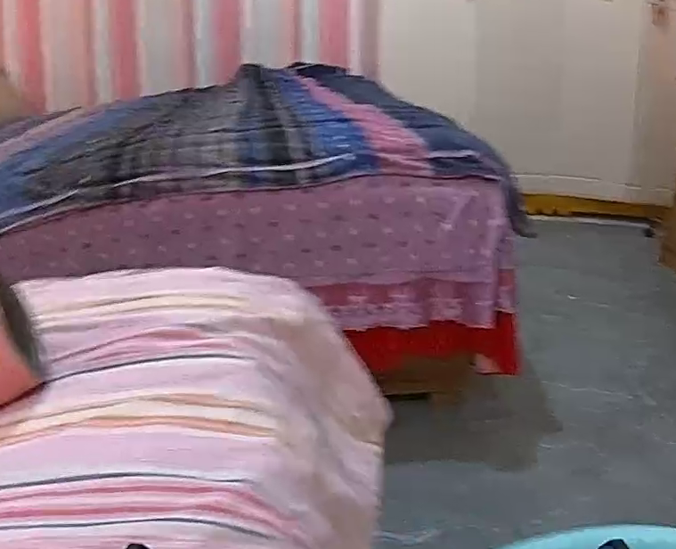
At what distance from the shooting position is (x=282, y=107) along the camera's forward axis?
50.36 inches

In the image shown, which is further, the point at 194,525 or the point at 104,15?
the point at 104,15

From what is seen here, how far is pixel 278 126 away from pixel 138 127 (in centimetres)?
39.3

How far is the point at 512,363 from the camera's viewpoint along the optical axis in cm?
93.7

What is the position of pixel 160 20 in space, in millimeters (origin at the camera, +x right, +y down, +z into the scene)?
(-893, -1327, 2488)

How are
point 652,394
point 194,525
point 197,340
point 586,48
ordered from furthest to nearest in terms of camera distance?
point 586,48, point 652,394, point 197,340, point 194,525

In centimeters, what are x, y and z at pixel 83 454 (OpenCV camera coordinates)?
(-12.7, 8.3, 23.8)

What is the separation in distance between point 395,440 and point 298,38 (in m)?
2.241

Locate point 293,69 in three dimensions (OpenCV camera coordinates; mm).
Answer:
(-222, -1004, 2546)

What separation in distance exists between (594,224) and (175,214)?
6.641 feet

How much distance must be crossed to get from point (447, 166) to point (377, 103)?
61.2 centimetres

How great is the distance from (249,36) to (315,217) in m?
2.099

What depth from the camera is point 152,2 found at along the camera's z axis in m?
2.444

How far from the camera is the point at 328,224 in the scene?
86.2cm

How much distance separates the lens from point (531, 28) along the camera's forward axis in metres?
2.058

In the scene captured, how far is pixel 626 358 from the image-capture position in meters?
1.256

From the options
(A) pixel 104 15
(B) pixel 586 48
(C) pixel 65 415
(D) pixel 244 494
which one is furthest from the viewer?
(A) pixel 104 15

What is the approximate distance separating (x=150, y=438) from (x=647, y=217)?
268.0 cm

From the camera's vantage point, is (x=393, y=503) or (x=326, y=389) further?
(x=393, y=503)

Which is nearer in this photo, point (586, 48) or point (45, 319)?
point (45, 319)

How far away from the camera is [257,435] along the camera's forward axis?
0.896ft

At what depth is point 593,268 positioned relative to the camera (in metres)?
1.802

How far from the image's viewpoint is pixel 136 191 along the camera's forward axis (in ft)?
2.730
